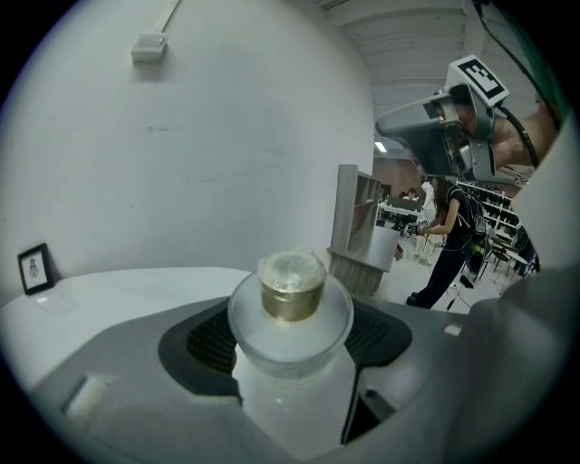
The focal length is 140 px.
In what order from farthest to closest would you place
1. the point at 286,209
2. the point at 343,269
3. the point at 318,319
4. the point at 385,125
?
the point at 343,269
the point at 286,209
the point at 385,125
the point at 318,319

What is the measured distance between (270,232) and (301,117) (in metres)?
0.557

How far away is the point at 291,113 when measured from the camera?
48.6cm

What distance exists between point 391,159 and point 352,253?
5.500 meters

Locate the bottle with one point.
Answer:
(293, 362)

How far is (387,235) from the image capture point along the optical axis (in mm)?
1288

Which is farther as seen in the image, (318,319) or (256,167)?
(256,167)

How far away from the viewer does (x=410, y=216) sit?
2873 mm

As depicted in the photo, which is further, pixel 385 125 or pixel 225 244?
pixel 225 244

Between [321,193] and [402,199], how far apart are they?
10.142ft

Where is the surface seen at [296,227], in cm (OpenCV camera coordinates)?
(3.7, -2.0, 70.3)

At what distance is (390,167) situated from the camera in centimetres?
428.2

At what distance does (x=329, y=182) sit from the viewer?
0.822 meters

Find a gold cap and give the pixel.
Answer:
[291, 288]

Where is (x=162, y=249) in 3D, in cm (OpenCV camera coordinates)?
(-36.3, 5.4, 30.7)

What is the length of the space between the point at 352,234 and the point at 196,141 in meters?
1.337

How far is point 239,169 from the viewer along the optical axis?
0.419 meters

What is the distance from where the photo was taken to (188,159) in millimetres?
301

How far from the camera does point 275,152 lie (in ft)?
1.632
